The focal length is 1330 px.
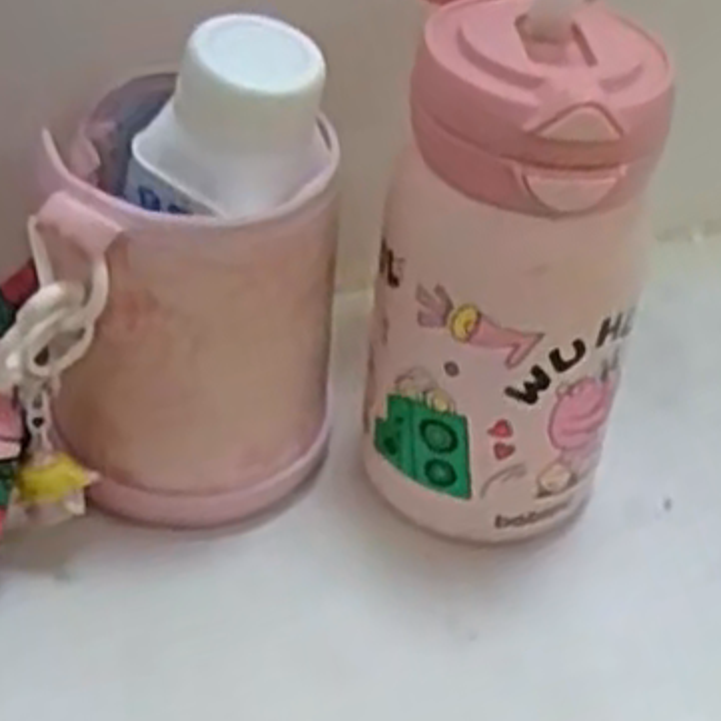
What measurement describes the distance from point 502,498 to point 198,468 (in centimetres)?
9.8

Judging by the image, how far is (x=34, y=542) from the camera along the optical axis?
1.463 feet

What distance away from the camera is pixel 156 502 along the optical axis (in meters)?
0.449

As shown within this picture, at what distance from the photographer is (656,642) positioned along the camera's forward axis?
0.434 meters

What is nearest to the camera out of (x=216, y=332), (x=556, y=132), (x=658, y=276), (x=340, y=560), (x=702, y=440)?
(x=556, y=132)

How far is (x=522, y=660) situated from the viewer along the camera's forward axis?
1.409 ft

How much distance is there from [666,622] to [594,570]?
1.21 inches

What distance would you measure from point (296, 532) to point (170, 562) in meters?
0.041

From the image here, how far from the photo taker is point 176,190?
0.385 m

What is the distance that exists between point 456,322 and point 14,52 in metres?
0.189

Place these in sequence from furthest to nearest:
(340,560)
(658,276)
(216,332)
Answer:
(658,276) > (340,560) > (216,332)

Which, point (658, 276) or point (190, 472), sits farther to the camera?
point (658, 276)

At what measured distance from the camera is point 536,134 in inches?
13.87

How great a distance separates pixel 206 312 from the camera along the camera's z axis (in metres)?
0.397

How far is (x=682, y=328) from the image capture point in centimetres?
55.2

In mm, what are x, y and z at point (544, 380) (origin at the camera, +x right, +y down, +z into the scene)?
(56, 6, 408)

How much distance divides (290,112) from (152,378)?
96 millimetres

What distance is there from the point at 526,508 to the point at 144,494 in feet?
0.405

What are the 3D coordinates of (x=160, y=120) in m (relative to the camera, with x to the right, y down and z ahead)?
(-0.057, -0.069, 0.386)

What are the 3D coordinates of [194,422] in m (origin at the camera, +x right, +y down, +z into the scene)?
(-0.051, 0.019, 0.426)

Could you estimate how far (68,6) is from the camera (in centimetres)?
45.1

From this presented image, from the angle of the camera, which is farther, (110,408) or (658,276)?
(658,276)

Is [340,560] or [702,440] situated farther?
[702,440]
